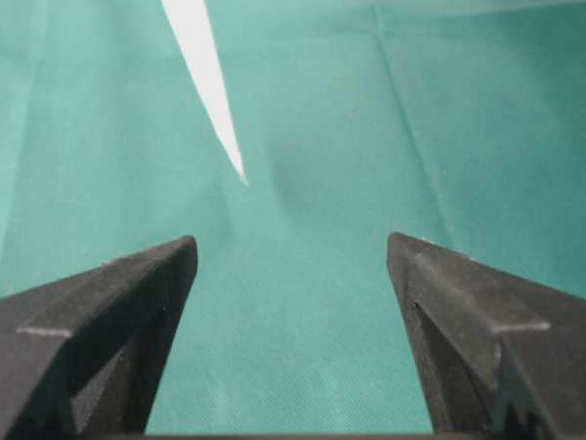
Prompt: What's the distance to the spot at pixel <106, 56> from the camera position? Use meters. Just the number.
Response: 0.472

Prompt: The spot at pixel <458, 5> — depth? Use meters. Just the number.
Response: 0.482

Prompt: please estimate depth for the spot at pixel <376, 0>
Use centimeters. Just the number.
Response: 49.1

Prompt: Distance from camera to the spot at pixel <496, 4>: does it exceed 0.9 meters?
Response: Nope

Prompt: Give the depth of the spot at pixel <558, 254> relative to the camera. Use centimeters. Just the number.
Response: 34.3

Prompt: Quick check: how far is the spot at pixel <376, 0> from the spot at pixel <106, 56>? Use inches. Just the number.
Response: 8.2

